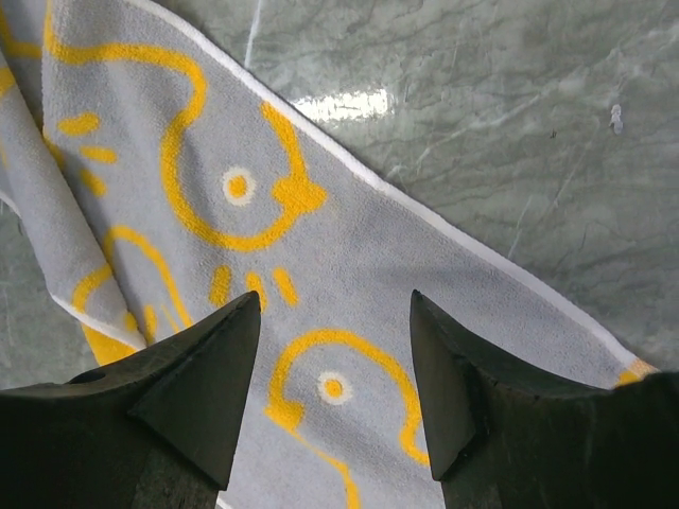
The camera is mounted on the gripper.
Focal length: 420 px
| greater camera distance (the spot at pixel column 67, row 205, the spot at pixel column 54, row 448) | spot at pixel column 67, row 205 |
| lens-to-spot at pixel column 445, row 50 distance (millimeters) | 166 |
| camera range to the spot at pixel column 17, row 260 (millimeters) | 282 |
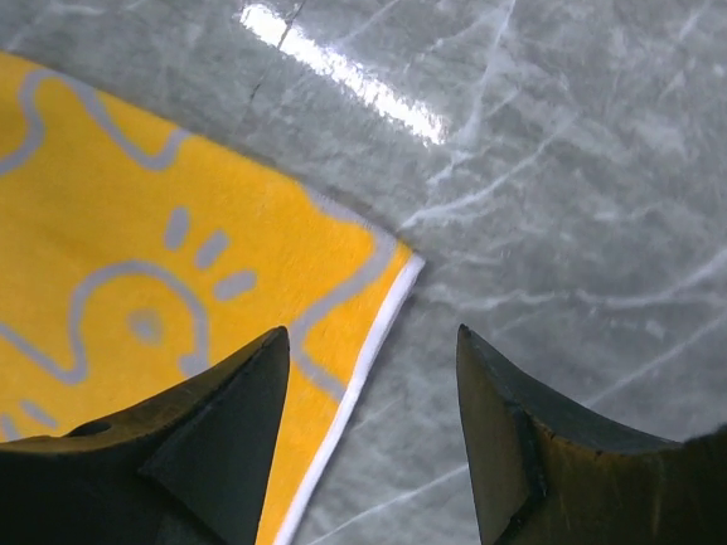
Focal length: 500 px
| greater camera distance (the spot at pixel column 241, row 50, the spot at pixel column 203, row 485) | spot at pixel column 241, row 50 |
| lens-to-spot at pixel column 528, row 397 distance (millimeters) | 89 |
| camera range to the spot at pixel column 308, row 441 (millimeters) | 232 |
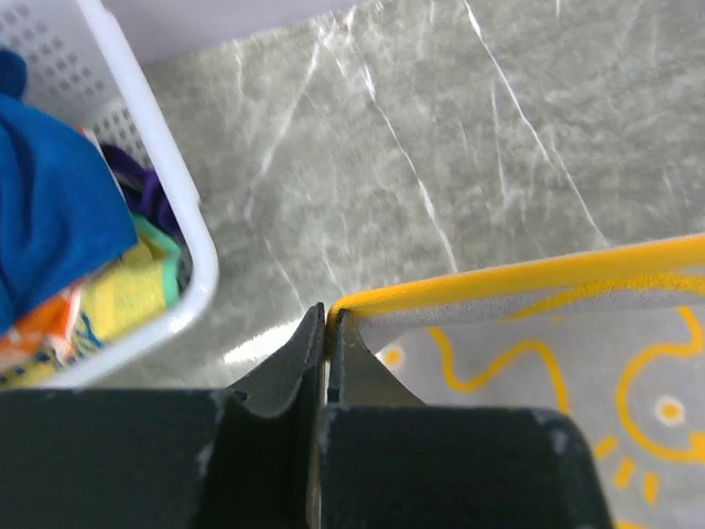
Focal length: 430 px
| lens-to-spot at pixel column 626, row 468 distance (millimeters) | 301 |
| camera range to the spot at pixel column 43, row 129 (millimeters) | 271 |
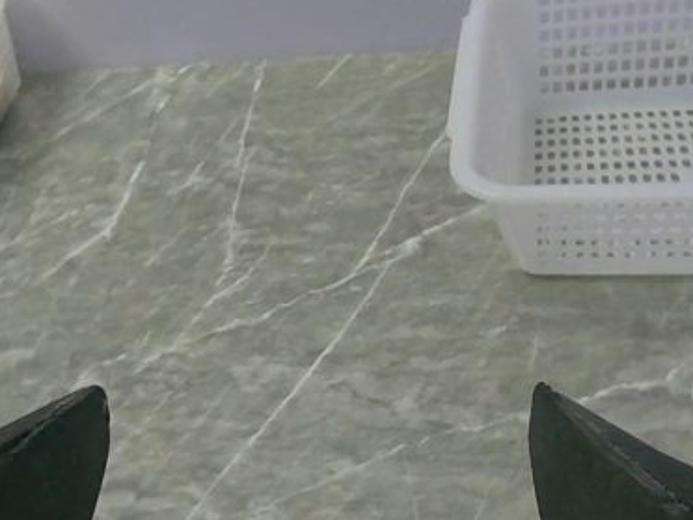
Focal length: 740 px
| lens-to-spot at pixel column 86, row 375 distance (millimeters) | 510 |
| camera range to the spot at pixel column 224, row 440 (millimeters) | 450 |
